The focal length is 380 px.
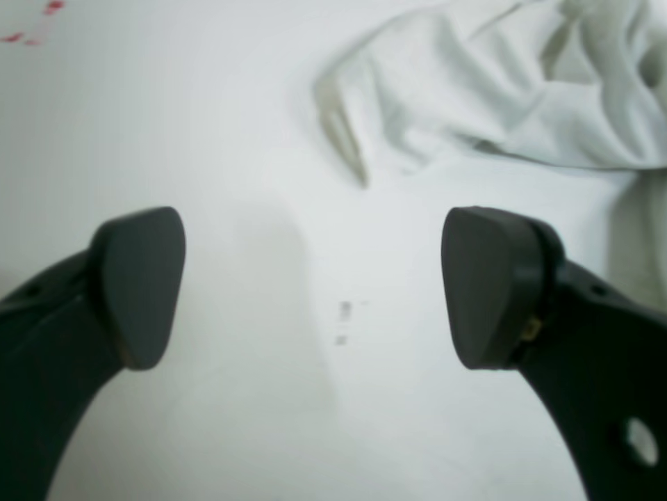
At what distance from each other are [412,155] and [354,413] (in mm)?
155

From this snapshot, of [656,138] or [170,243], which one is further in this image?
[656,138]

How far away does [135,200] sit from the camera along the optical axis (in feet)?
0.70

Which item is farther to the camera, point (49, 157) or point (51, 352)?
point (49, 157)

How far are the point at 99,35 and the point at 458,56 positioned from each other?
248 millimetres

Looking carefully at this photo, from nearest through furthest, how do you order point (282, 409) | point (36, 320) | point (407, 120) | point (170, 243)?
point (36, 320) → point (170, 243) → point (282, 409) → point (407, 120)

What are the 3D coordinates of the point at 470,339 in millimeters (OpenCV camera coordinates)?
(31, 20, 86)

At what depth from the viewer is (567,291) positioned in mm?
71

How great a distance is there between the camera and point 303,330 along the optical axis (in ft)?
0.64

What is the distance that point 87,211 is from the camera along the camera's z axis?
0.686 ft

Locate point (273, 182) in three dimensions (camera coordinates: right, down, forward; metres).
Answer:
(-0.037, -0.041, 0.229)

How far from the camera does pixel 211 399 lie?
0.18 meters

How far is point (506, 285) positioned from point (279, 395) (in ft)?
0.45

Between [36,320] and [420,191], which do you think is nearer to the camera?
[36,320]

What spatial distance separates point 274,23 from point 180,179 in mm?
152

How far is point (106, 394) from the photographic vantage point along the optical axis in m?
0.17

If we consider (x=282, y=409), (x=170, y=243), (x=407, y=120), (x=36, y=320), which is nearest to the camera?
(x=36, y=320)

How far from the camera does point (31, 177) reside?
21.4cm

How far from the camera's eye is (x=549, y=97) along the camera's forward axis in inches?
9.34

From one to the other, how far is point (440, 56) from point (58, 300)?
245mm

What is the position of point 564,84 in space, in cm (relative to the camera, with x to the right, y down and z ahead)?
(14.4, -10.3, 23.9)

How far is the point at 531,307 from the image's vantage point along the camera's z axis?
74 mm

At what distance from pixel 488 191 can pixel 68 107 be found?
0.898 feet
